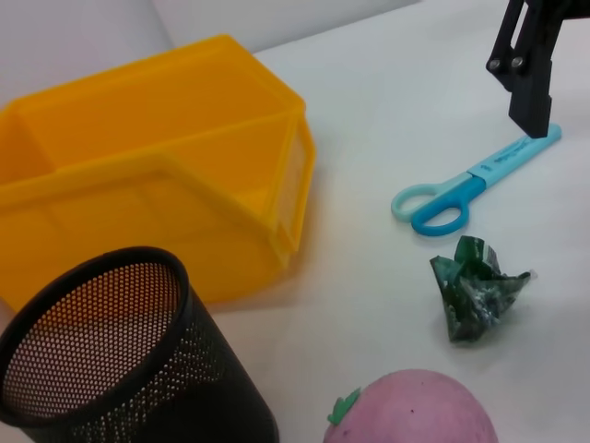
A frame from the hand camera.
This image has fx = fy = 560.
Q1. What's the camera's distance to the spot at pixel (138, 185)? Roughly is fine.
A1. Maybe 29 centimeters.

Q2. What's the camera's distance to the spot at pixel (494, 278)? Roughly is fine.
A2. Maybe 27 centimeters.

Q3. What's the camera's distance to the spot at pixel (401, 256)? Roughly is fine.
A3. Maybe 33 centimeters.

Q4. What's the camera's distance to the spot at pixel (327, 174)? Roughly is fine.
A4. Maybe 43 centimeters.

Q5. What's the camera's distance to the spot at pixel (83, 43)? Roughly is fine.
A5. Maybe 54 centimeters.

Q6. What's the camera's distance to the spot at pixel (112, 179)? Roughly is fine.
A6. Maybe 29 centimeters.

